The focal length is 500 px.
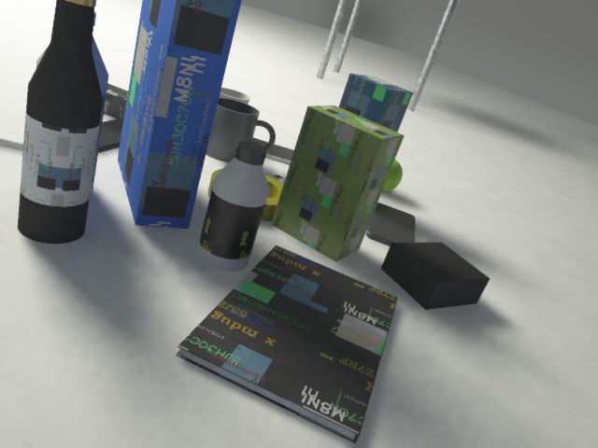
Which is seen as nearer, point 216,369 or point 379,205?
point 216,369

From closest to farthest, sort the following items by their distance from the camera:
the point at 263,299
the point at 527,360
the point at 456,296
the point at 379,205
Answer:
the point at 263,299, the point at 527,360, the point at 456,296, the point at 379,205

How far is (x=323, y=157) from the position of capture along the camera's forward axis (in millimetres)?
589

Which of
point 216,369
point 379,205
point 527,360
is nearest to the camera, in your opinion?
point 216,369

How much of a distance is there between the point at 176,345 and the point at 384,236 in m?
0.39

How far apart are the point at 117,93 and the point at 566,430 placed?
77.9 cm

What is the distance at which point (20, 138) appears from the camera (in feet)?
2.16

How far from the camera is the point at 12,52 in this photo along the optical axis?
1.01m

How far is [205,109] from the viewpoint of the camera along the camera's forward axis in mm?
513

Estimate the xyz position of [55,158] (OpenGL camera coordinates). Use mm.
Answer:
(-211, 57, -435)

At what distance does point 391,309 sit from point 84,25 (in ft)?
1.28

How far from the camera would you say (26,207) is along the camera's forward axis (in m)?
0.46

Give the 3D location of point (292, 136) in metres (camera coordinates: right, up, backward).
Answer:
(-0.013, 0.187, -1.075)

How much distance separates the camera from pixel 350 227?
0.59m

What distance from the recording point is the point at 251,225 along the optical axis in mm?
505

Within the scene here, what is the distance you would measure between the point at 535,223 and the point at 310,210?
0.63 metres

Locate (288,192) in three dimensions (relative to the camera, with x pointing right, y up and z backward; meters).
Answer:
(-0.013, 0.039, -0.626)

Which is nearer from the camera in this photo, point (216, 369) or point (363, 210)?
point (216, 369)

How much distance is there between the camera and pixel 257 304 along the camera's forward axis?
465 mm

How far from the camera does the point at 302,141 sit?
0.60 m

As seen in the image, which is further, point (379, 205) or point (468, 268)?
point (379, 205)

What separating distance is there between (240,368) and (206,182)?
38.0 centimetres

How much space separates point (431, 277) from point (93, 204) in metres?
0.39
